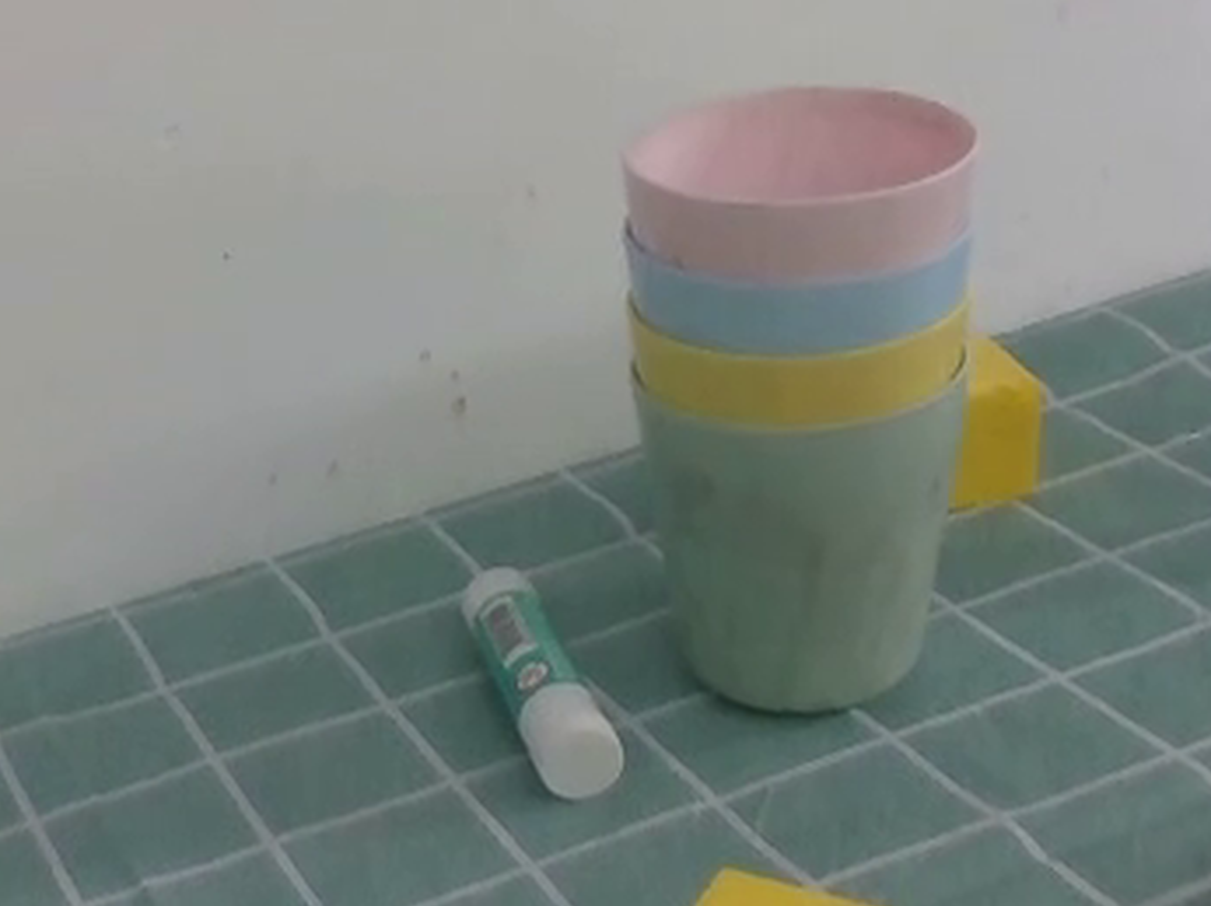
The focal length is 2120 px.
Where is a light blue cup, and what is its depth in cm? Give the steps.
Pixel: (810, 320)
Edge pixels: (634, 293), (963, 296)
Size in pixels = sqrt((963 - 634)^2 + (296 - 293)^2) = 329 px
True size: about 7.4 cm
Depth = focal length * true size / size in pixels = 2120 * 7.4 / 329 = 47.7 cm
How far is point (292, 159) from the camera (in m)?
0.591
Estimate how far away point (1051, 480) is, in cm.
63.4
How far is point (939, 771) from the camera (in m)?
0.515
